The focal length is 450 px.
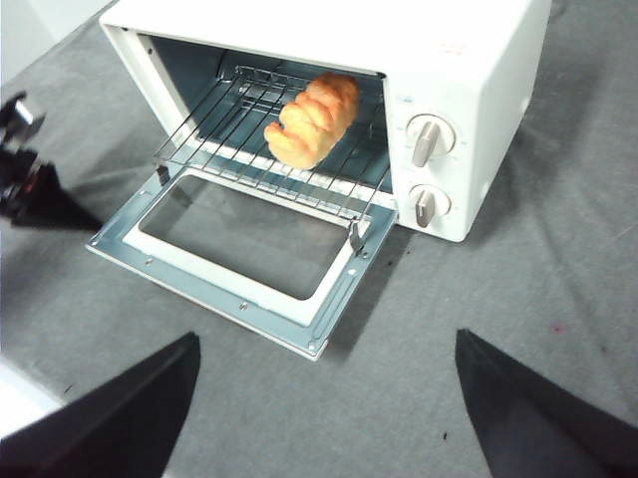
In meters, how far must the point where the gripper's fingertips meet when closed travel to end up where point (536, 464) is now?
0.056

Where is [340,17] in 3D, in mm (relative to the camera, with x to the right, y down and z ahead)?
(10, -169, 347)

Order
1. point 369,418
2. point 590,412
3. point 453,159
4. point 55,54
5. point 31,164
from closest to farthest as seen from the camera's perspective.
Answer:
point 590,412, point 453,159, point 369,418, point 31,164, point 55,54

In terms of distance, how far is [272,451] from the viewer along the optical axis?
37.0 centimetres

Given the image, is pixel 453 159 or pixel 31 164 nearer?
pixel 453 159

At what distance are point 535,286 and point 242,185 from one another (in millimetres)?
326

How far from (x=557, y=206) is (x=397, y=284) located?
17.9 centimetres

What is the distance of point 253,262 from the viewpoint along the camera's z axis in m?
0.486

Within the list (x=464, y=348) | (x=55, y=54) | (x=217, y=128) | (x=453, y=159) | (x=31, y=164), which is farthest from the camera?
(x=55, y=54)

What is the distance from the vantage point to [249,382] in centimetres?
40.8

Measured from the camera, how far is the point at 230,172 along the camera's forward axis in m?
0.527

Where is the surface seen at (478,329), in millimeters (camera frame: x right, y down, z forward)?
(134, 81, 397)

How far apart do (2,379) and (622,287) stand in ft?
1.965

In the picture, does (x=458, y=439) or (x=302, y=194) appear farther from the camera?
(x=302, y=194)

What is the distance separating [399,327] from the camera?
0.412 m

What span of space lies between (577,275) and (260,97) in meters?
0.418

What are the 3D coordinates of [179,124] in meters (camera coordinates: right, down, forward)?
(-0.173, -0.133, 0.531)

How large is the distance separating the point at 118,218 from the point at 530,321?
0.436 metres

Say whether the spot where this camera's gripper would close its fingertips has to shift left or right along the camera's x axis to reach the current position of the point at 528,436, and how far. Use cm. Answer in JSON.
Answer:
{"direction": "right", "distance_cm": 3.7}

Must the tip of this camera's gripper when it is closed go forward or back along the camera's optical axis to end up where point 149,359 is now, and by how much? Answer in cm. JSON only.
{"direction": "back", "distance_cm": 2.0}

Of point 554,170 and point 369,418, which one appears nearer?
point 369,418

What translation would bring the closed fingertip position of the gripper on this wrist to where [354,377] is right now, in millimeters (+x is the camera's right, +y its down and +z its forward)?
(23, 93, 270)

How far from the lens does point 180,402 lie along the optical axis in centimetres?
10.9

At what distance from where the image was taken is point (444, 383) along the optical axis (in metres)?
0.376

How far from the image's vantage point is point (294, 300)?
15.72 inches

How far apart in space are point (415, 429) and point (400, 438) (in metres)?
0.014

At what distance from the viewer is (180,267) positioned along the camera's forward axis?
44.9cm
